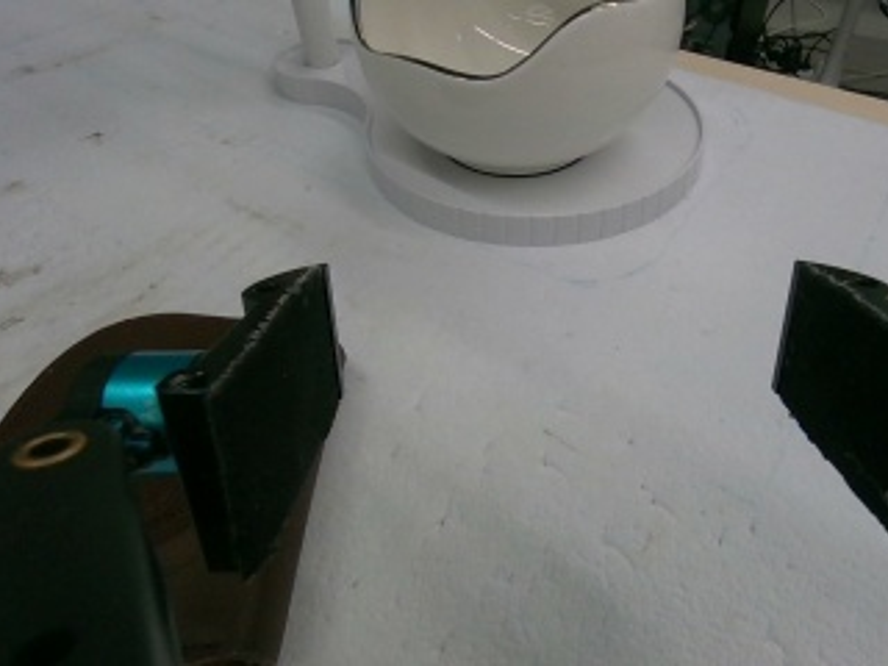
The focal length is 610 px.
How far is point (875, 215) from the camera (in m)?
0.266
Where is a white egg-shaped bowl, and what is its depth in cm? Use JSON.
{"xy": [511, 79], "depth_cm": 20.5}
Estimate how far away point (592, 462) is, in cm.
18.3
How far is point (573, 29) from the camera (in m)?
0.197
